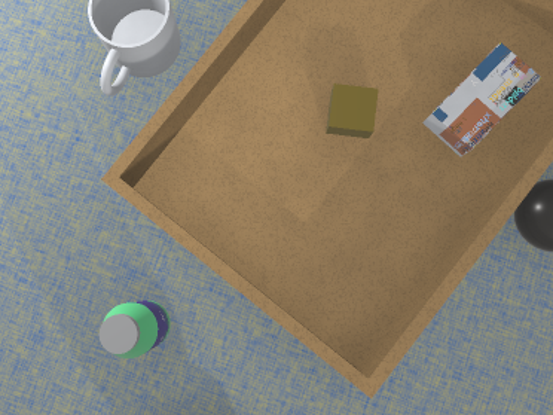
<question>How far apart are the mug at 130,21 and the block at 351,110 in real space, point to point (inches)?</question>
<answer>9.7</answer>
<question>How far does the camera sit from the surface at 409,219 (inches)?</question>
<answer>27.7</answer>
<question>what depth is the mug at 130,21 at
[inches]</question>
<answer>28.3</answer>
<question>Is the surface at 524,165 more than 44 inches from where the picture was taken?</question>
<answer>no</answer>
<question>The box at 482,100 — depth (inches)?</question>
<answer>26.6</answer>
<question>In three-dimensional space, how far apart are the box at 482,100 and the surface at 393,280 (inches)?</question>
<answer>7.4</answer>
